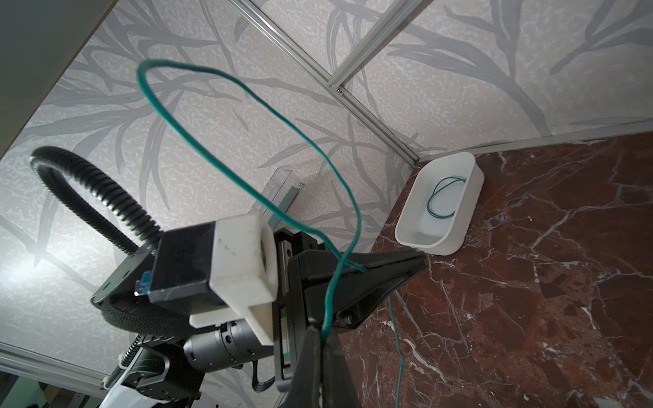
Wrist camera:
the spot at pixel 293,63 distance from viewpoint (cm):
72.1
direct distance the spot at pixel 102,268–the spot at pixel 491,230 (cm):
94.9
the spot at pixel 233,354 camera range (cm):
18.3
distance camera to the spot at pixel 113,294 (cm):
14.9
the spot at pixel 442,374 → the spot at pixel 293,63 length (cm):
82.4
